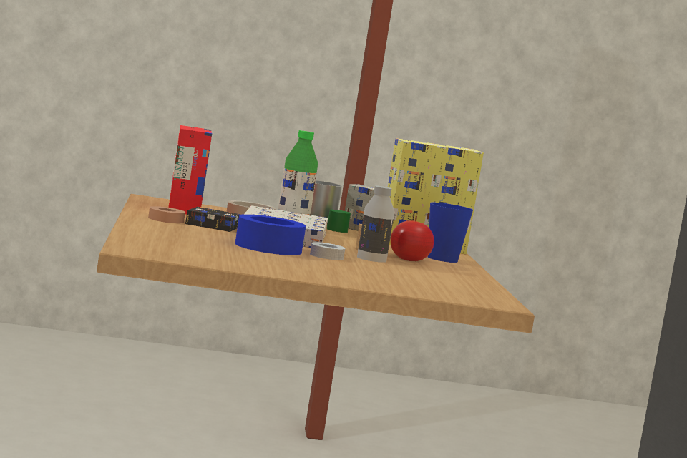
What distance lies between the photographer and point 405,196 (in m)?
2.771

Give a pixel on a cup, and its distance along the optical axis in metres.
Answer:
(448,230), 2.655 metres

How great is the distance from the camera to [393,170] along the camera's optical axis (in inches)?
109.93

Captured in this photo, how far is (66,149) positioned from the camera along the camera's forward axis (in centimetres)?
522.3

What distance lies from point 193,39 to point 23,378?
1399 mm

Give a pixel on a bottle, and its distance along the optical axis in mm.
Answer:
[376, 226], 2522 mm

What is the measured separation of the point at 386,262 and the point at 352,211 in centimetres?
39.9

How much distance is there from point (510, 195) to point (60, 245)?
166.1cm

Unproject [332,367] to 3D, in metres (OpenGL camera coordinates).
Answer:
(-0.033, -0.415, -4.368)

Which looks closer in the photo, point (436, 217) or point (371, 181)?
point (436, 217)

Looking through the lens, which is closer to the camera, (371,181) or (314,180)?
(314,180)

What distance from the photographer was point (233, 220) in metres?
2.624

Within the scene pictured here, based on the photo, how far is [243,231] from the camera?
2.450 m

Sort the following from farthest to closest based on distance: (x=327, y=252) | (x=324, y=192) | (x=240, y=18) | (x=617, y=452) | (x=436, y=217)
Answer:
1. (x=240, y=18)
2. (x=617, y=452)
3. (x=324, y=192)
4. (x=436, y=217)
5. (x=327, y=252)

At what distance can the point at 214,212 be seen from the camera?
264.8cm

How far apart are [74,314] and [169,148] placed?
2.293 ft

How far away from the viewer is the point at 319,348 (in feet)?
14.411

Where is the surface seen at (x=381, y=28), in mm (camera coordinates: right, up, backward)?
(111, 584, -4241)

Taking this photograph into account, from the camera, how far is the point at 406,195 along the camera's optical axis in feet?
9.091
